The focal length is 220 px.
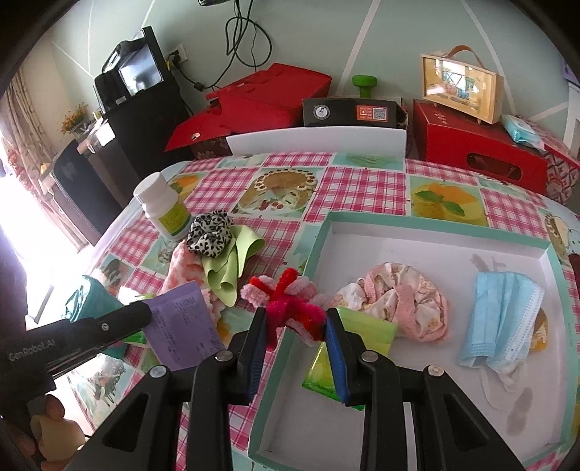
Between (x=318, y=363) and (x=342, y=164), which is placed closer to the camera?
(x=318, y=363)

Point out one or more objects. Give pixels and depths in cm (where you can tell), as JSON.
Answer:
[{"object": "pink floral scrunchie", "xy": [402, 303], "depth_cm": 15.0}, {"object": "white tray", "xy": [435, 239], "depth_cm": 20.1}, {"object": "green tissue pack", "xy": [366, 328], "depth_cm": 13.9}, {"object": "blue face mask", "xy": [502, 322]}]

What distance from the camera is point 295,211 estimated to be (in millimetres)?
284

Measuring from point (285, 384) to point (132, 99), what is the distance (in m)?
0.878

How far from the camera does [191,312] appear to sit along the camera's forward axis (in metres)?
0.157

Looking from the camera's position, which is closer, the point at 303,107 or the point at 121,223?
the point at 303,107

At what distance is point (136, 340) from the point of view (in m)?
0.188

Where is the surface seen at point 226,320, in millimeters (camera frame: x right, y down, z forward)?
(-67, 64, 207)

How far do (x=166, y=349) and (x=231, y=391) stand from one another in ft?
0.338

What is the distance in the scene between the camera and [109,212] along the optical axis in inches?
23.31

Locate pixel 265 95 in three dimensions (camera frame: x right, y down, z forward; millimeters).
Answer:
(-63, -355, 398)

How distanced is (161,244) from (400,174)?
389mm

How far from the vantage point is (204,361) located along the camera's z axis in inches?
2.92

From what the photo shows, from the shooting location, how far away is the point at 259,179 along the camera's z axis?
354 mm

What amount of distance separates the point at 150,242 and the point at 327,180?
0.310 m

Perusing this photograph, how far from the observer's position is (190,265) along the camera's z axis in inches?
8.98

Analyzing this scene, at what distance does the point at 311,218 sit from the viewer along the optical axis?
10.60 inches

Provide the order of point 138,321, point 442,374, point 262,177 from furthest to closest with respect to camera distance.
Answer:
point 262,177, point 138,321, point 442,374
